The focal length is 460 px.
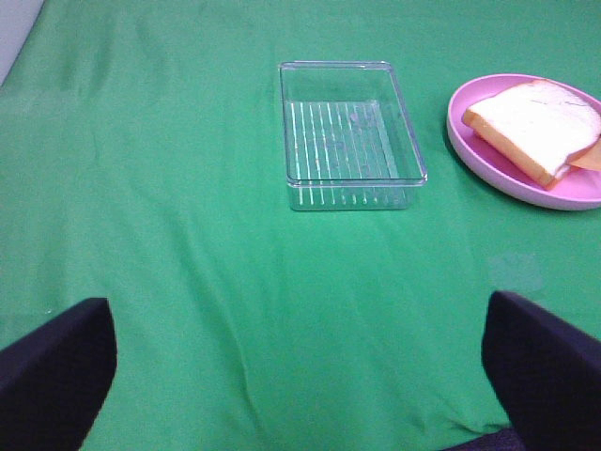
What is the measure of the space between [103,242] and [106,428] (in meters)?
0.162

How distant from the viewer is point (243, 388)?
0.349 m

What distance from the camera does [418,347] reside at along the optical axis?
379mm

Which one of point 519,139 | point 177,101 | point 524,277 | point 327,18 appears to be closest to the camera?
point 524,277

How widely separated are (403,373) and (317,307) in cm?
8.5

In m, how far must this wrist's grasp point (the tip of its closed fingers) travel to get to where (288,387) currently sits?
0.255

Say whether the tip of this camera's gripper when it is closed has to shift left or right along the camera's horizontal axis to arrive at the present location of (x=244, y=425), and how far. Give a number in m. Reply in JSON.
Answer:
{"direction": "left", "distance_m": 0.039}

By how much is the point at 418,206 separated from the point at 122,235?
11.43 inches

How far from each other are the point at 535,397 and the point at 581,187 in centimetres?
47.1

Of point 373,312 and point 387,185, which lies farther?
point 387,185

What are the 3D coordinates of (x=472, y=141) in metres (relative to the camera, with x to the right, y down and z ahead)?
(0.201, -0.073, 0.537)

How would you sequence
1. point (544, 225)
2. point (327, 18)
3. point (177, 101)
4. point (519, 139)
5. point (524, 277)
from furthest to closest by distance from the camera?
point (327, 18) > point (177, 101) > point (519, 139) > point (544, 225) > point (524, 277)

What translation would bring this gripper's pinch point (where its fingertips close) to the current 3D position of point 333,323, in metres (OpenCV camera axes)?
(0.029, 0.068, 0.266)

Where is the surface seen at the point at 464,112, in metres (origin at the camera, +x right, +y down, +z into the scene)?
(0.190, -0.106, 0.534)

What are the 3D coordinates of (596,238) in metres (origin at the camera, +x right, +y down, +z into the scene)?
(0.295, 0.033, 0.463)

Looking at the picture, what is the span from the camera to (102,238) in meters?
0.426

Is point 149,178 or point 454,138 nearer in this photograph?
point 149,178

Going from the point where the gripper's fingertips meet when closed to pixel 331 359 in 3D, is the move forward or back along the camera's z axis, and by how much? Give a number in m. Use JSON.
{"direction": "forward", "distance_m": 0.247}

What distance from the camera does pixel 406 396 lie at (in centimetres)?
35.4

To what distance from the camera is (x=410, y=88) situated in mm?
603

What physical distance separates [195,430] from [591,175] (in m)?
0.470

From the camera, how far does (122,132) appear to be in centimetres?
51.6

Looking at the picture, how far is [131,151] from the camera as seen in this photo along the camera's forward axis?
0.499 meters

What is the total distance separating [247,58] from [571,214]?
429 millimetres

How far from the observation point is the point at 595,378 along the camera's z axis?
0.081 m

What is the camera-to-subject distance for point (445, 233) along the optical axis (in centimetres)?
45.5

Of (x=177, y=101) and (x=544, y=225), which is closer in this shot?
(x=544, y=225)
